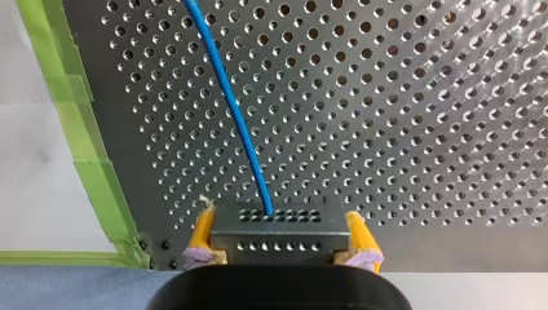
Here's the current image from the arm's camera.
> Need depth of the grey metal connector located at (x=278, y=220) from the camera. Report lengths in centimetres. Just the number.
11.4
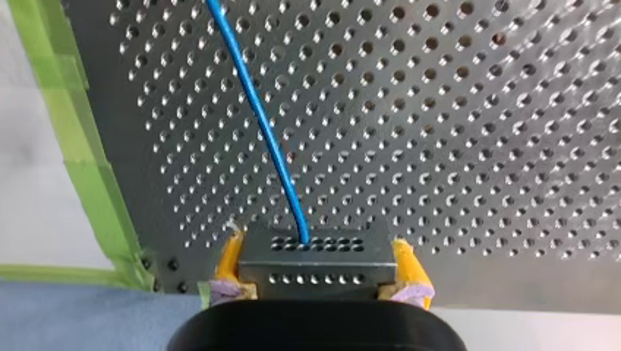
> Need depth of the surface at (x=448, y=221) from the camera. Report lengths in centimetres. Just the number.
35.5
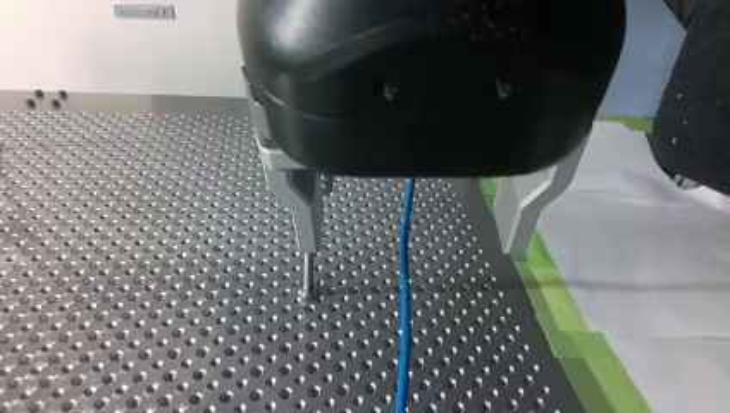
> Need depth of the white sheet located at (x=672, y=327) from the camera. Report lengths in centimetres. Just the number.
46.3
